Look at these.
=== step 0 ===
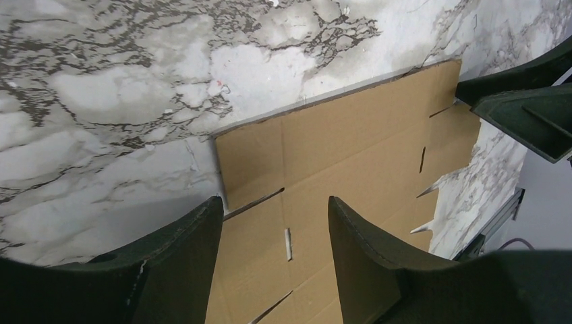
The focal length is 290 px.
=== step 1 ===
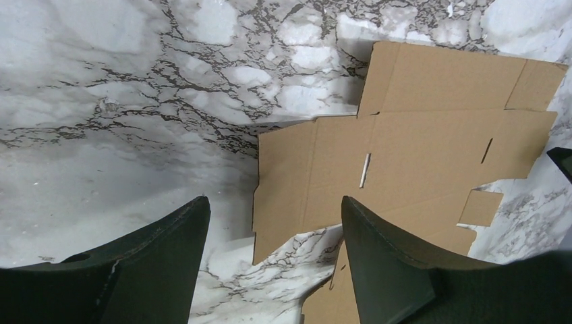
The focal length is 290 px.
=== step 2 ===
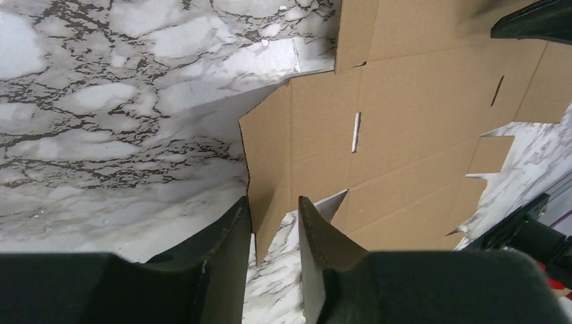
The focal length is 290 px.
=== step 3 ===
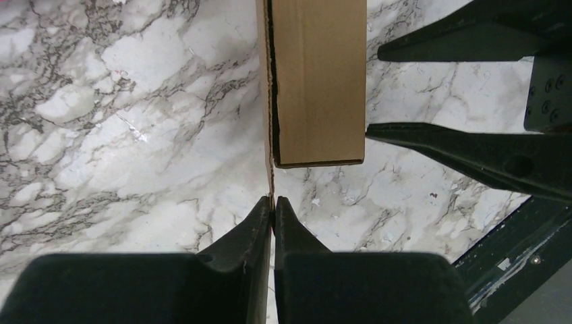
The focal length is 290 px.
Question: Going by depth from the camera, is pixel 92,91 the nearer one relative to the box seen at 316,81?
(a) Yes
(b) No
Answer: (b)

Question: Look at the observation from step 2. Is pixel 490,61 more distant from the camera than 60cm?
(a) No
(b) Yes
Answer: (a)

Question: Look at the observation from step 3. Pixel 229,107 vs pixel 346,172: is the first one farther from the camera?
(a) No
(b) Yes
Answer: (a)

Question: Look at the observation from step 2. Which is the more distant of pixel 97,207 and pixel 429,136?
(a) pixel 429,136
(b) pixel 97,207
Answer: (a)

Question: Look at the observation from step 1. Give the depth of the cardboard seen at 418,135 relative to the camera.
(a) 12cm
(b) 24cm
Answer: (b)

